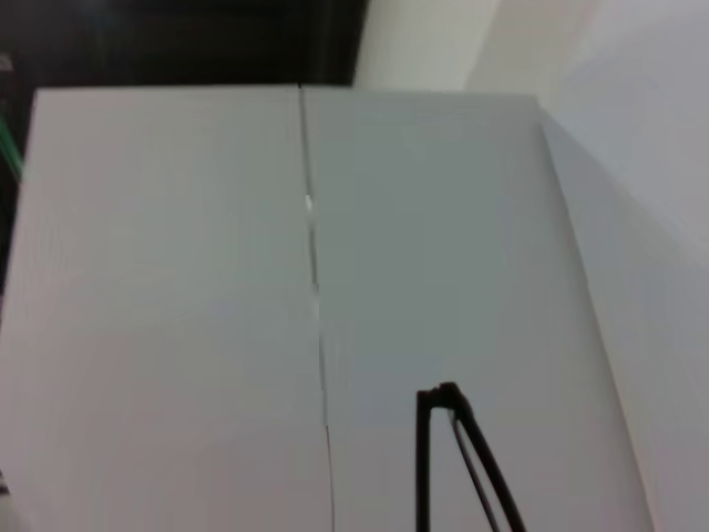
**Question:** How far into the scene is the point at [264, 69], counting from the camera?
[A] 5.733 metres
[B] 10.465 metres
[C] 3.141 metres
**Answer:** C

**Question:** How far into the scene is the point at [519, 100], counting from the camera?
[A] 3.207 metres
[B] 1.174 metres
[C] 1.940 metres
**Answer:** B

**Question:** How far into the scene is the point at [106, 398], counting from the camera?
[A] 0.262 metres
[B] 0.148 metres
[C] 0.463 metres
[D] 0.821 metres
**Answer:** D

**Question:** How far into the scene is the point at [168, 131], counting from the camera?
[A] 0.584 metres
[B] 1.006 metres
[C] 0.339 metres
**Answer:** B

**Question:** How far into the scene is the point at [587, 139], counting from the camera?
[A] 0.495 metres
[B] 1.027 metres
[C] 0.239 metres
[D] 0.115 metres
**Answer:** B

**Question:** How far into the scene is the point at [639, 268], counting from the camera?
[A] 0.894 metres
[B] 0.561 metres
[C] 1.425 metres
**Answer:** A

